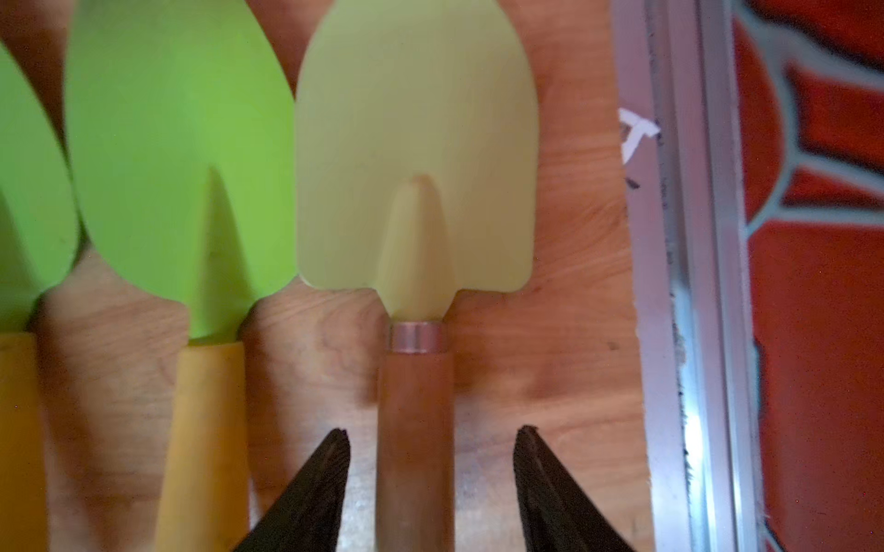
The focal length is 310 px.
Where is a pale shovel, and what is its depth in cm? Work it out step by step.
Pixel: (416, 191)
Edges: (302, 275), (529, 275)
Apparent size = 529 - 302 = 227 px
True size ≈ 7.2 cm
Distance = focal length × true size / apparent size = 310 × 7.2 / 227 = 9.8 cm
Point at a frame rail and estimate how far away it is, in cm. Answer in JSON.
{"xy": [689, 287], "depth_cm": 14.2}
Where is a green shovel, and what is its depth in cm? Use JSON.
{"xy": [177, 167], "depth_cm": 9.4}
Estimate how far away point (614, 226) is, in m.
0.102
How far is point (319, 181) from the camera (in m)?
0.094
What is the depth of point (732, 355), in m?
0.146
